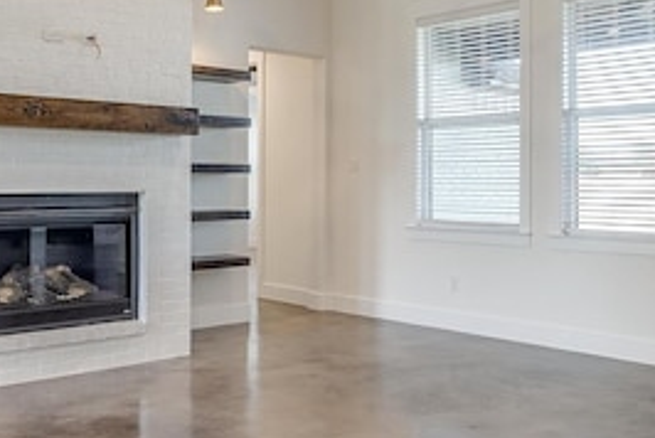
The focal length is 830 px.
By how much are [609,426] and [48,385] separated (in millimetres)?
3058

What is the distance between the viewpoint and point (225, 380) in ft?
16.2

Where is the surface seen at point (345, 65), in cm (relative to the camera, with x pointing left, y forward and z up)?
(-16, 749, 140)

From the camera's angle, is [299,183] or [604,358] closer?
[604,358]

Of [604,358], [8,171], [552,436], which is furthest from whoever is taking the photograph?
[604,358]

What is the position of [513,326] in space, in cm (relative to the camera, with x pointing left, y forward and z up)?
(-137, 626, -79)

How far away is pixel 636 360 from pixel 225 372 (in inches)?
105

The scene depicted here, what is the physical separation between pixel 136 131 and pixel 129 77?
15.5 inches

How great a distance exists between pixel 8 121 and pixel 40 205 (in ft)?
1.91

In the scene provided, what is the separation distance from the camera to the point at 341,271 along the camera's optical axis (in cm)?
764

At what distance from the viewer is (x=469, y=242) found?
6.58 metres

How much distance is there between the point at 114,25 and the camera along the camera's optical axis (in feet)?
16.7

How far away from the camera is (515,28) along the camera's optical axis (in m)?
6.22

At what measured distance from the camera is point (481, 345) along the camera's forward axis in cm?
606

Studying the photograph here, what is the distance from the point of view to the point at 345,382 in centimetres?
492

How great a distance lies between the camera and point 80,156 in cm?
502

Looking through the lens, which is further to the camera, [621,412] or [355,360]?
[355,360]

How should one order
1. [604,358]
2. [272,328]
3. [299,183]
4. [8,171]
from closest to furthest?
[8,171]
[604,358]
[272,328]
[299,183]

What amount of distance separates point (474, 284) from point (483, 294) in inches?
4.5

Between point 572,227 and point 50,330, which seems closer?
point 50,330

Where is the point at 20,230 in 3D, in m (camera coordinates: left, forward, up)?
(1.82, 4.90, -0.06)

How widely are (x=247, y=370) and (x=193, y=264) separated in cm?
141

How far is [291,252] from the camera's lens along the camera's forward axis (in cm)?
811
